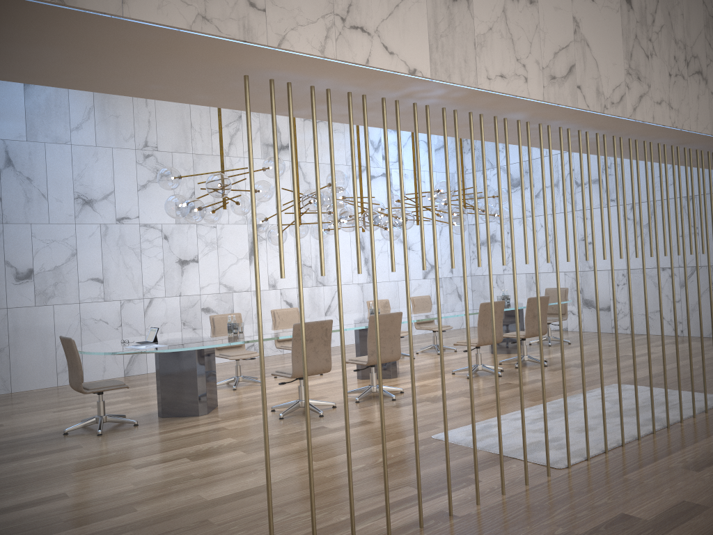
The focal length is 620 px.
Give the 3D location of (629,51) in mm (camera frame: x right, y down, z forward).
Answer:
(2031, -1611, 4601)

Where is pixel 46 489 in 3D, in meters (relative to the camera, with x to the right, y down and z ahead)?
(-2.30, 1.65, 4.59)

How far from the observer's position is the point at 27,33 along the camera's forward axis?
97.0 inches

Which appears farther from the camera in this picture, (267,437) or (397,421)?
(397,421)

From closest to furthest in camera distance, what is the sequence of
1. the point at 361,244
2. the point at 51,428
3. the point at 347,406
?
the point at 347,406 < the point at 51,428 < the point at 361,244

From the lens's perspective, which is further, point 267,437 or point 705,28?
point 705,28

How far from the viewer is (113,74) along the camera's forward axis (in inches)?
118

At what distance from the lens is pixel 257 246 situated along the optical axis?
296 cm

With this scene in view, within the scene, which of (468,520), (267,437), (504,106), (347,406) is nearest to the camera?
(267,437)

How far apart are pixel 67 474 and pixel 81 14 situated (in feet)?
12.8

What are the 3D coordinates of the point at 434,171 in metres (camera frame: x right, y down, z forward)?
(1.83, -2.25, 14.52)

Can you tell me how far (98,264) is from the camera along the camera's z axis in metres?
9.90

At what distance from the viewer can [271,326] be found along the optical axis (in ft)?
26.8

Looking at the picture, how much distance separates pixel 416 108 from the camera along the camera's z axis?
11.9 feet

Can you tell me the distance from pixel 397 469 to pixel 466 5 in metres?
3.19

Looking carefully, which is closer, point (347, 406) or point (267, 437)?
point (267, 437)

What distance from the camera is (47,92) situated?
376 inches

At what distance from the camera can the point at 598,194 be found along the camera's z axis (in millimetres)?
12357

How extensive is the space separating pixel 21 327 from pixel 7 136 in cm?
286

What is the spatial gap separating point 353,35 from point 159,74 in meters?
0.97

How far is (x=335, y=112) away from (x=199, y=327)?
25.3 feet

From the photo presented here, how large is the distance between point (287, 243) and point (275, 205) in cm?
77

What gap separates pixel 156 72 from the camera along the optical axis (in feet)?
9.86
